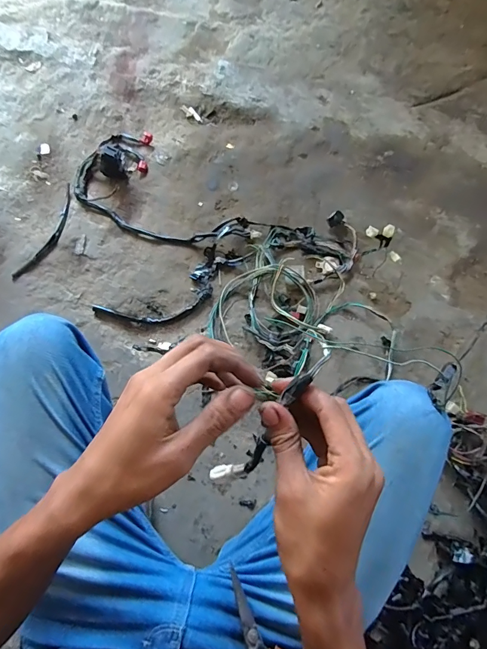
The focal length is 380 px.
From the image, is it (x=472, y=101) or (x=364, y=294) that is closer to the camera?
(x=364, y=294)

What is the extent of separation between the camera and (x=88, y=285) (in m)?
0.87

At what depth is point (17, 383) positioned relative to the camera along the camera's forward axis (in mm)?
423

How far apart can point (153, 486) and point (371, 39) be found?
1.34 metres

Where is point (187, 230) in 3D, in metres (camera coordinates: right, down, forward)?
(-0.138, -0.230, 0.932)

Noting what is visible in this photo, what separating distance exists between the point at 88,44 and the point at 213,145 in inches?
20.77

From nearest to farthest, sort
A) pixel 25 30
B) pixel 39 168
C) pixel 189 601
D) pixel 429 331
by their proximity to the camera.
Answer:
pixel 189 601, pixel 429 331, pixel 39 168, pixel 25 30

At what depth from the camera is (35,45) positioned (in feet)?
3.67

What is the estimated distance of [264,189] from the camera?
3.191 ft

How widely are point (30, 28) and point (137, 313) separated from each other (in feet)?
3.26

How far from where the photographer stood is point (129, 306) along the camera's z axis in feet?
2.82

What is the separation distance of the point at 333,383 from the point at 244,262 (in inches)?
13.31

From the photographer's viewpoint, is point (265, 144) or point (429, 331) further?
point (265, 144)

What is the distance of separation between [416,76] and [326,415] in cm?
116.8

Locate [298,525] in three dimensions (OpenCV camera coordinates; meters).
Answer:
(0.037, 0.135, 0.257)

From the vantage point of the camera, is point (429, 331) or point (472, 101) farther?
point (472, 101)

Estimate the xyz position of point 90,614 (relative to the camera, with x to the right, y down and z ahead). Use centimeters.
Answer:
(-17.0, 32.2, 41.8)

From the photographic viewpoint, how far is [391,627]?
648mm

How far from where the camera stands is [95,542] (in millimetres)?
432

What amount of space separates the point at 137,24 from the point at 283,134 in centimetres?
61.5

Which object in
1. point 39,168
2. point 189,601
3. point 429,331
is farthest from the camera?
point 39,168

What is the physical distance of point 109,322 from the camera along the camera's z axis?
0.84 metres

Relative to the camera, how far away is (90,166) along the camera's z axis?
97.9 centimetres
